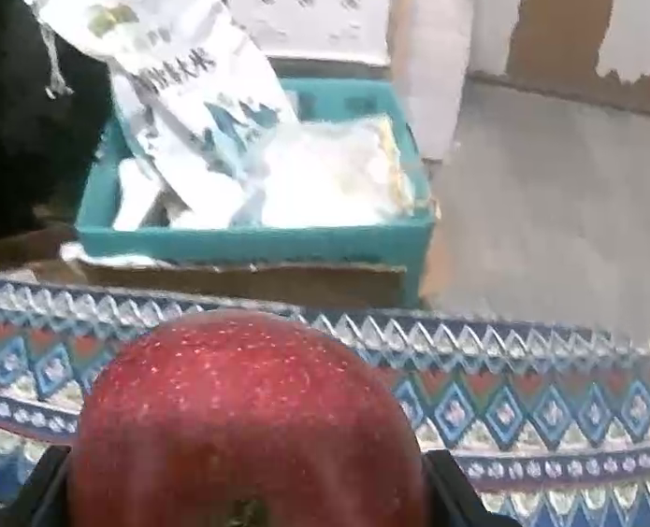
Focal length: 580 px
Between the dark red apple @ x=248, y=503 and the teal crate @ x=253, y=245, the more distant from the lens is the teal crate.
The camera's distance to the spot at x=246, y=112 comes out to 62.7 cm.
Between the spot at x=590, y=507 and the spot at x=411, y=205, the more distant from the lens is the spot at x=411, y=205.
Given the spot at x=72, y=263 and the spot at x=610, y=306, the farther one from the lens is the spot at x=610, y=306.
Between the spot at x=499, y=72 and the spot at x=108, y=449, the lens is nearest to the spot at x=108, y=449.
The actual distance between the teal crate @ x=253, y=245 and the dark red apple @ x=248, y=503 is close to 46.5 cm.
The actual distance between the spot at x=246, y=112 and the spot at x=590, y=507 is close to 51.5 cm.
